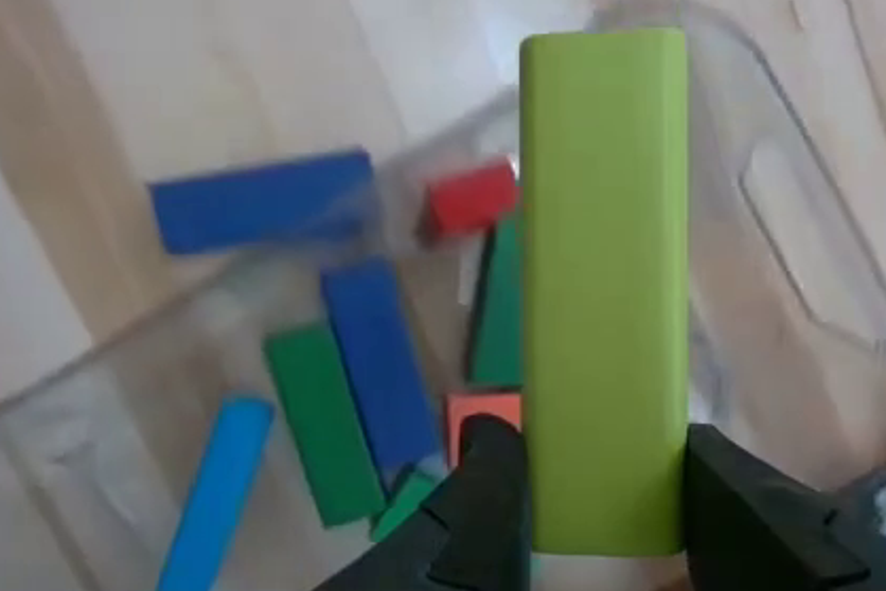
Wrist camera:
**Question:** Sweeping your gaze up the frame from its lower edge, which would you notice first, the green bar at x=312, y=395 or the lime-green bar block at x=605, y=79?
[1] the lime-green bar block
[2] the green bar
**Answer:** 2

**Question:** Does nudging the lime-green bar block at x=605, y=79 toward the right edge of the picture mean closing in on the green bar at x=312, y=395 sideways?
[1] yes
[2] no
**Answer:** 2

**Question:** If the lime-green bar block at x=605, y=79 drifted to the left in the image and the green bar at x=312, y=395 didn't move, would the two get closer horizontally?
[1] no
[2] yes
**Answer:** 2

